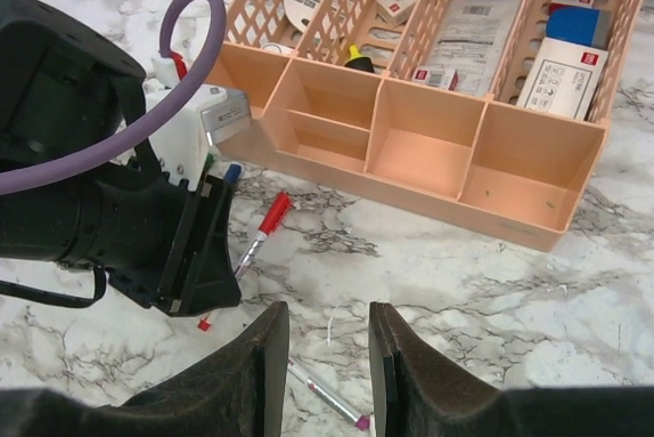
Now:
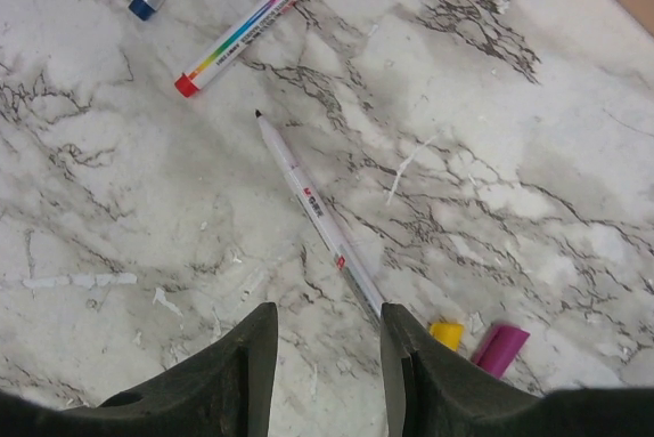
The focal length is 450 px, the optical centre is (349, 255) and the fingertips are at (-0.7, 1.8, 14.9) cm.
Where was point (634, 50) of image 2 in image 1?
[419, 224]
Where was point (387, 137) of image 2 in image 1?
[316, 311]
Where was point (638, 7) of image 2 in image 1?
[408, 207]
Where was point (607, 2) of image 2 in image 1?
[396, 210]
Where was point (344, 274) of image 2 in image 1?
[317, 394]
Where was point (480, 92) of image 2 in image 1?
[354, 271]
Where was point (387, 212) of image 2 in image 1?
[330, 350]
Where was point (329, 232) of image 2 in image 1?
[301, 371]
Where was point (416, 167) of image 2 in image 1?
[336, 320]
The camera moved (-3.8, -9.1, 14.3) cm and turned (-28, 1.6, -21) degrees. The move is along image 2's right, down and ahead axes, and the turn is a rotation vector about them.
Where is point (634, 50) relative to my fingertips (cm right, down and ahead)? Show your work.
Match in image 1: (419, 224)
Lens distortion: small
Corrected for the turn = (419, 224) rotated by (28, -1.6, 21) degrees = (468, 13)
Shift in x = 468 - 634 = -166 px
Pixels from centre = 468 - 349 = 119 px
Depth = (focal length · move right - pixels from centre · move ahead) / shift = (450 · (-3.8) - 119 · 14.3) / (-166) = (-1710 - 1701.7) / (-166) = -3411.7 / (-166) = 20.6 cm
Right of the camera ≈ 13.3 cm
Down from the camera ≈ -9.4 cm
Offset = (right, down, depth) - fingertips = (13.3, -9.4, 20.6) - (-0.7, 1.8, 14.9) = (14.0, -11.2, 5.7) cm
Between the fingers? no
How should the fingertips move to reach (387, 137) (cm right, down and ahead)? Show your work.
Match in image 1: (316, 311)
Lens distortion: small
Corrected for the turn = (316, 311) rotated by (28, -1.6, 21) degrees = (324, 68)
Shift in y = 68 - 137 = -69 px
Pixels from centre = 68 - 255 = -187 px
Depth = (focal length · move down - pixels from centre · move ahead) / shift = (450 · (-9.1) - (-187) · 14.3) / (-69) = (-4095 - (-2674.1)) / (-69) = -1420.9 / (-69) = 20.6 cm
Right of the camera = (x - centre x) · depth / focal length = (387 - 349) · 20.6 / 450 = 1.7 cm
Down from the camera = (y - centre y) · depth / focal length = (137 - 255) · 20.6 / 450 = -5.4 cm
Offset = (right, down, depth) - fingertips = (1.7, -5.4, 20.6) - (-0.7, 1.8, 14.9) = (2.4, -7.2, 5.7) cm
Between the fingers? no
